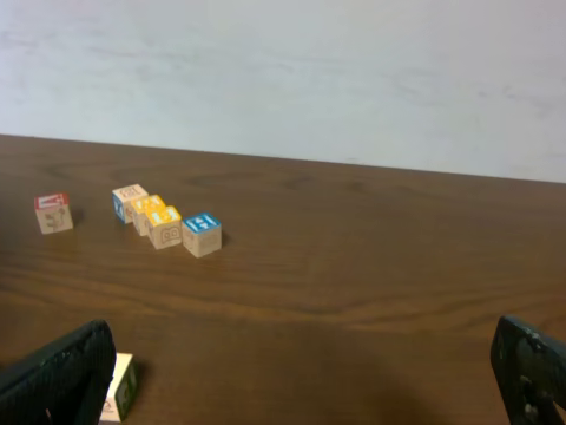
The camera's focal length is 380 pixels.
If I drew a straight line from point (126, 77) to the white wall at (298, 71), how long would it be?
About 0.25m, straight-line.

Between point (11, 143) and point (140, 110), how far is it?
My estimate is 0.20m.

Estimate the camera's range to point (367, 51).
The depth is 0.53m.

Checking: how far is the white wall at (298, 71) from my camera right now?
About 0.55m.

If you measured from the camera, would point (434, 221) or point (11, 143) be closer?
Looks like point (434, 221).

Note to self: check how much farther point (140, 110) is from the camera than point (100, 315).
Approximately 0.28m.

